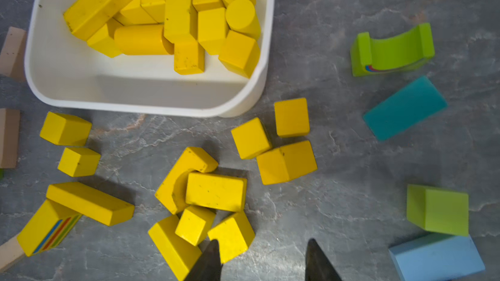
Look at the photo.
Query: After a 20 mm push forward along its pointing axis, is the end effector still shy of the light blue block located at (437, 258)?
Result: yes
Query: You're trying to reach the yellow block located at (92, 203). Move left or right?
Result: left
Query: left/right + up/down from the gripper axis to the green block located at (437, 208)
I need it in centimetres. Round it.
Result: right 14 cm / down 3 cm
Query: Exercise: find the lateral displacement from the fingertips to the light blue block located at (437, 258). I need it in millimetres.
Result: right 145 mm
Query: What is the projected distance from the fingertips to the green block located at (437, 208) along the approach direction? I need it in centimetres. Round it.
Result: 6 cm
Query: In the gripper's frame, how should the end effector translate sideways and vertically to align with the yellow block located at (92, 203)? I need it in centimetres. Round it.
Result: left 18 cm / down 7 cm
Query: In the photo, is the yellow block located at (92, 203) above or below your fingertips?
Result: above
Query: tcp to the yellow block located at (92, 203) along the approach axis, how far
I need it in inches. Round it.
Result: 4 in
